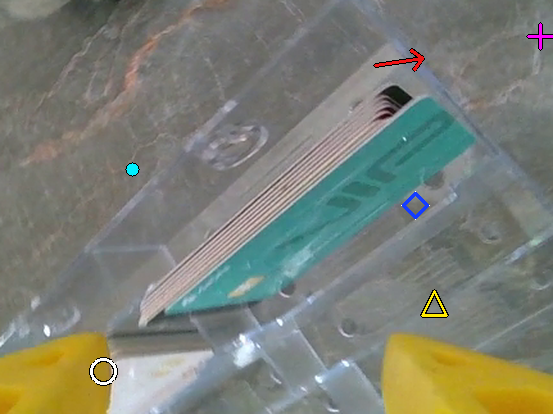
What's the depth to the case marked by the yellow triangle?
20.4cm.

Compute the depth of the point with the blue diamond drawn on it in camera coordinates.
20.2cm.

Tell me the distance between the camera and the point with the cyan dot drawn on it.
25.7cm.

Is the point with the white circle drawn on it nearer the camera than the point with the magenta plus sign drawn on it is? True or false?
True.

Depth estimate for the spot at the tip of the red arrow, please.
19.4cm.

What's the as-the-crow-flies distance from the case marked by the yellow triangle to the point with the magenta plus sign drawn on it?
10.6cm.

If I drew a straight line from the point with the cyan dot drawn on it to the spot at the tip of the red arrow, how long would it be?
15.1cm.

